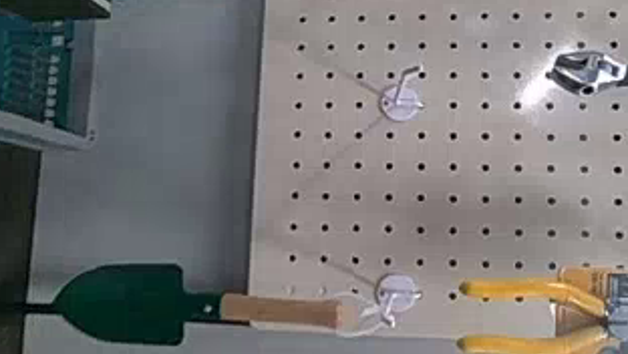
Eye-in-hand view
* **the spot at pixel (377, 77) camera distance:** 41.3 cm
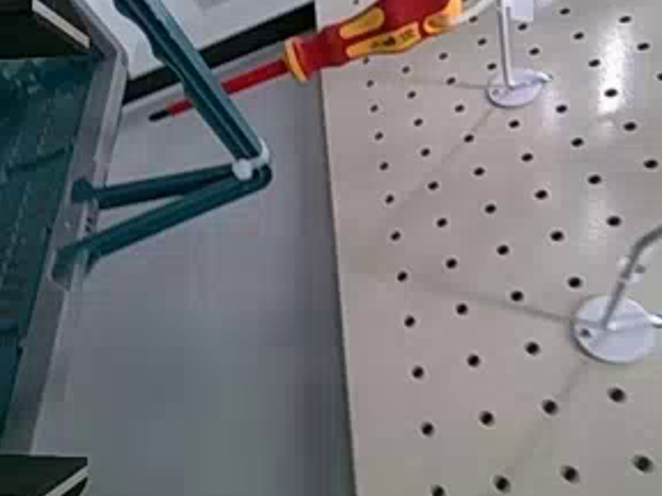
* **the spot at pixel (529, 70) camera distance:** 32.8 cm
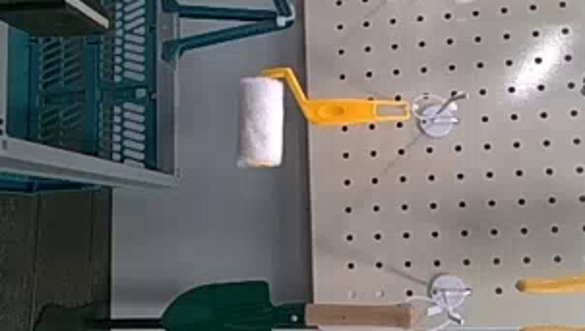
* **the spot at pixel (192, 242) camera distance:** 50.2 cm
